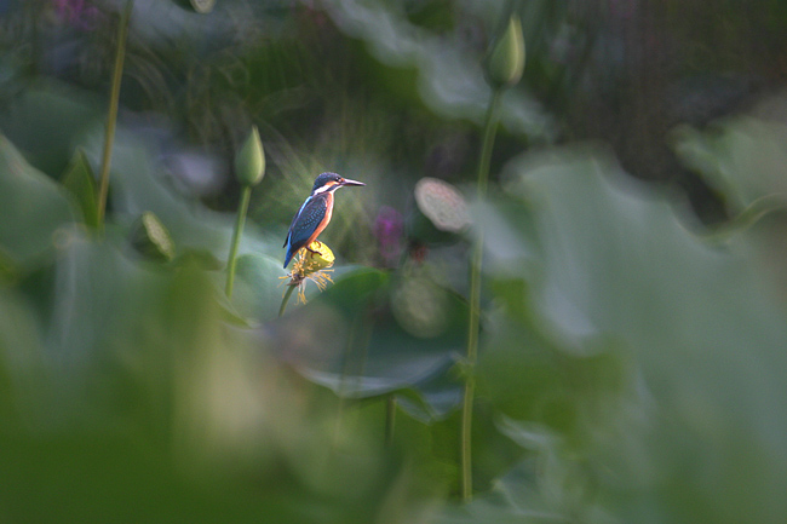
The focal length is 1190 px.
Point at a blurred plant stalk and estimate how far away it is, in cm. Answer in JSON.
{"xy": [498, 80], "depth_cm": 149.0}
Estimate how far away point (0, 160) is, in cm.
181.1
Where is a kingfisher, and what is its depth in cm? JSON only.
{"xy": [314, 213], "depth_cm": 142.5}
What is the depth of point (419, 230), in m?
1.524
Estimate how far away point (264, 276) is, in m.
1.672
